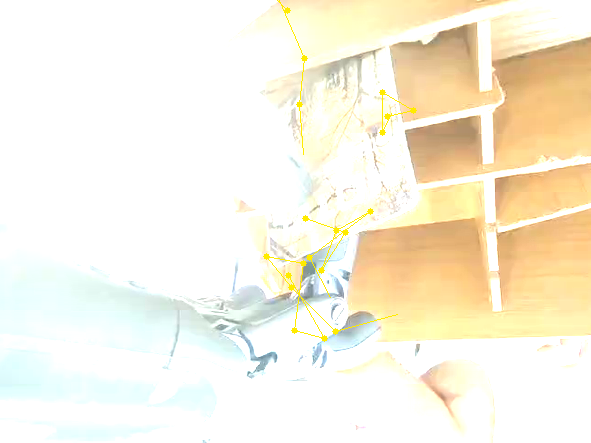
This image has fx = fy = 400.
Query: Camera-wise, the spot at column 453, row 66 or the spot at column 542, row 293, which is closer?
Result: the spot at column 453, row 66
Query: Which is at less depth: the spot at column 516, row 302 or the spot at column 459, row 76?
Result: the spot at column 459, row 76
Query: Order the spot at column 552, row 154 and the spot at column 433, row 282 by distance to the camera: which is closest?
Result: the spot at column 552, row 154
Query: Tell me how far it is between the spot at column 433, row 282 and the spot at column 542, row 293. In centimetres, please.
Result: approx. 5.2 cm
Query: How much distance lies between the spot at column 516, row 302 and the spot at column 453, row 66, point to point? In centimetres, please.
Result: approx. 12.3 cm
